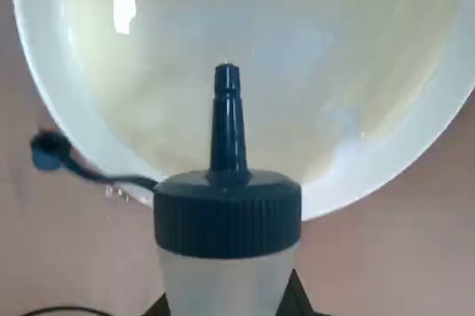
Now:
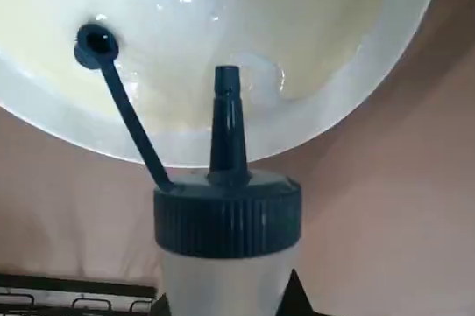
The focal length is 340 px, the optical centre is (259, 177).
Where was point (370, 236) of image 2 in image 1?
[435, 273]
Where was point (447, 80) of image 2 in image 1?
out of view
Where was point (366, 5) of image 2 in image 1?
[435, 54]
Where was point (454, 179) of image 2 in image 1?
out of view
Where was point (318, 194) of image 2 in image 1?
[386, 236]
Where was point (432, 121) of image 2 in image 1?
out of view
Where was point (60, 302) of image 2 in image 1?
out of view
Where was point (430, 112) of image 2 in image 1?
out of view
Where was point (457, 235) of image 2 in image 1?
out of view
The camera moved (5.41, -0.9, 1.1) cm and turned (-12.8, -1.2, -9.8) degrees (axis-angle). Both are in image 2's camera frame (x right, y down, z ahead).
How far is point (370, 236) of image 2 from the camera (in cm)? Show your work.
Match in image 1: (435, 273)
Lens distortion: small
Corrected for the turn = (435, 273) rotated by (12.8, 1.2, 9.8) degrees = (424, 223)
Parallax in x = 424 - 370 = 54 px
Pixels from centre = 424 - 259 = 165 px
Depth = (focal length * move right - pixels from centre * move ahead) / parallax = (340 * 5.41 - 165 * 1.1) / 54 = (1839.4 - 181.5) / 54 = 1657.9 / 54 = 30.7 cm
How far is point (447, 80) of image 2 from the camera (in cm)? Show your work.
Match in image 1: out of view, so can't triangulate
Depth by eye ~ 16.6 cm
